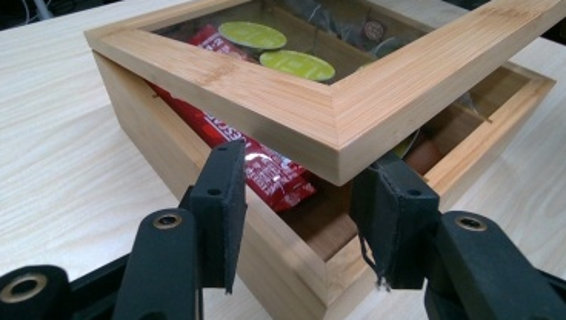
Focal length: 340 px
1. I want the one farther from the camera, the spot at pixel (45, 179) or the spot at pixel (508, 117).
the spot at pixel (45, 179)
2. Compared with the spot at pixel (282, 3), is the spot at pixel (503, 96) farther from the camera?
nope
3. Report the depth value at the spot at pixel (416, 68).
approx. 9.7cm
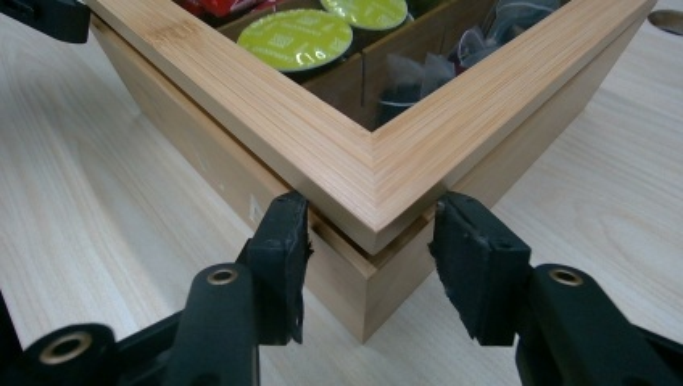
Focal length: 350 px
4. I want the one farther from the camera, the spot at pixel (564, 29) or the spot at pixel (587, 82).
the spot at pixel (587, 82)
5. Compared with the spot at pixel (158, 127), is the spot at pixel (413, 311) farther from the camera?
nope
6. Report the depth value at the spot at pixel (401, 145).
approx. 9.2cm
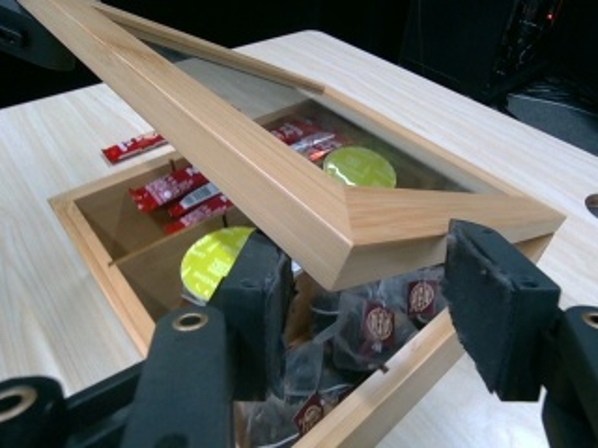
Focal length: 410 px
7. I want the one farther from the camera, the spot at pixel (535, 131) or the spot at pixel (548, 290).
the spot at pixel (535, 131)
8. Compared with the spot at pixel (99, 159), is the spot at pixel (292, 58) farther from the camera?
yep
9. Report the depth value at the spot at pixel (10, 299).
approx. 30.7cm
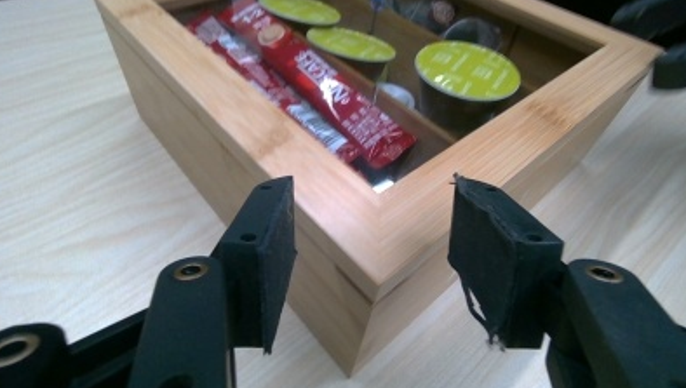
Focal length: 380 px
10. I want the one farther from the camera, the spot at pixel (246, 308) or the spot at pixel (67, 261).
the spot at pixel (67, 261)
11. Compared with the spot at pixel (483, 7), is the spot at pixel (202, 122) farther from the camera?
nope
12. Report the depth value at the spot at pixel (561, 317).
approx. 6.6cm
